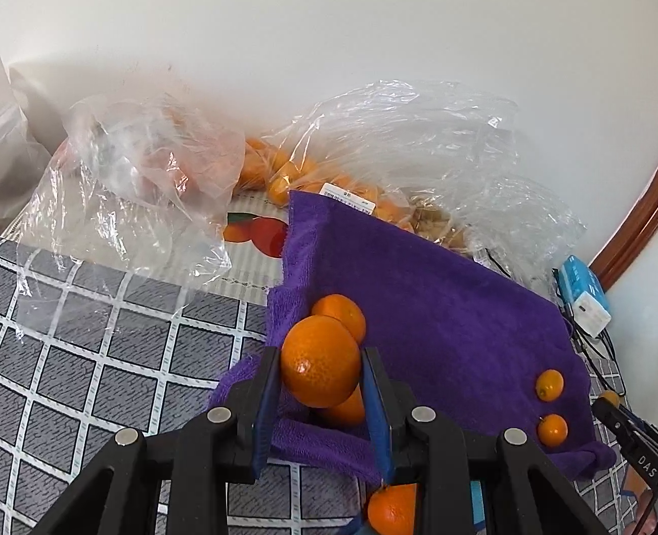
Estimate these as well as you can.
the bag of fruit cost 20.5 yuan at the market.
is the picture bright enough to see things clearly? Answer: yes, well lit and fairly clear
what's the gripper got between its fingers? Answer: it's holding a round orange citrus fruit.
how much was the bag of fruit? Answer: it cost 20.5 yuan.
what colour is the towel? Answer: deep purple
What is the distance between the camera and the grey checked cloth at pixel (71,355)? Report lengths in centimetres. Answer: 13.7
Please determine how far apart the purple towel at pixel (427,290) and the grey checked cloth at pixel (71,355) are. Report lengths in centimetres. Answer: 30.5
